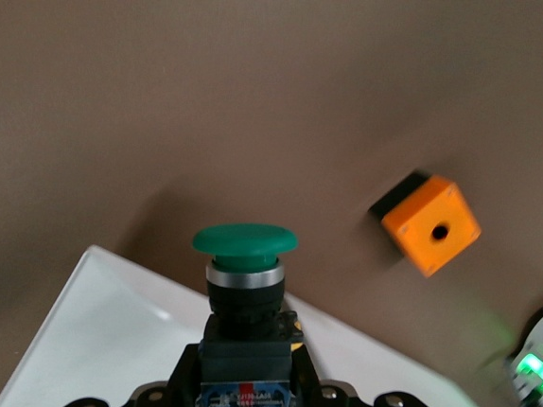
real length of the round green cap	3.6 centimetres
